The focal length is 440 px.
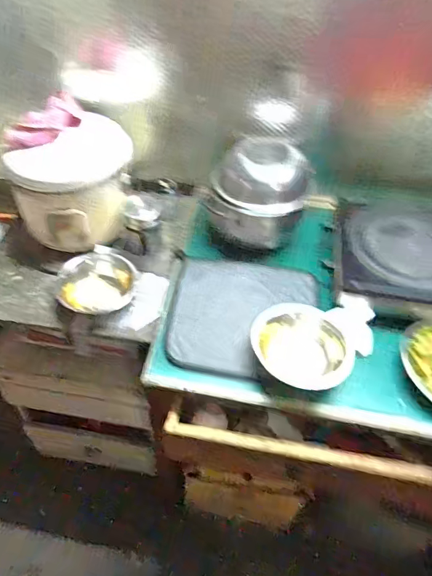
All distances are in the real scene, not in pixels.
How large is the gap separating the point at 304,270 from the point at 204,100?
585 mm

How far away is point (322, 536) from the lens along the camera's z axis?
132.6 centimetres

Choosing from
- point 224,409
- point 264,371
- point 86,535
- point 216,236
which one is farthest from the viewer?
point 86,535

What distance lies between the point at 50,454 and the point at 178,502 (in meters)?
0.41

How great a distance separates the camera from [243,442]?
2.686 ft

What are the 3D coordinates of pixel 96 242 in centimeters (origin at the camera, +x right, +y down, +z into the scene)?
(-27.9, -10.6, 99.5)

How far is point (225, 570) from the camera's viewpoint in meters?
1.28

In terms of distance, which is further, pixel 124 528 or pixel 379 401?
pixel 124 528

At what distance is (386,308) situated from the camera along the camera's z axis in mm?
896

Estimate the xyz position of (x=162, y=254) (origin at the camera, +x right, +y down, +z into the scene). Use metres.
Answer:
(-0.130, -0.081, 1.030)

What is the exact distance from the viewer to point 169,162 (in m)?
1.31

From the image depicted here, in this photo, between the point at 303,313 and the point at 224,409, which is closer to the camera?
the point at 303,313

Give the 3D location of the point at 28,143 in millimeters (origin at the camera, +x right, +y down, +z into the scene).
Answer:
(-391, -300, 874)

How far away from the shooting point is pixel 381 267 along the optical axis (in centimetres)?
94.5

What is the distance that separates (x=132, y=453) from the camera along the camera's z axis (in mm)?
1322

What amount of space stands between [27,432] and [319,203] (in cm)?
102.6

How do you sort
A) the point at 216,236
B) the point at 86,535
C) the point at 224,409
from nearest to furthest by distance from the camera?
the point at 224,409 < the point at 216,236 < the point at 86,535

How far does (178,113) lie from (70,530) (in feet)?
4.15

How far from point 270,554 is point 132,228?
1.03 metres

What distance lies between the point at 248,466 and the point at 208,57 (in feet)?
3.85

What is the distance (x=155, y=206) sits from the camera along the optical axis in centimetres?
100.3

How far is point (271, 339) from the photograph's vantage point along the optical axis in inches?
31.77

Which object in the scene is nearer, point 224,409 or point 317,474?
point 224,409
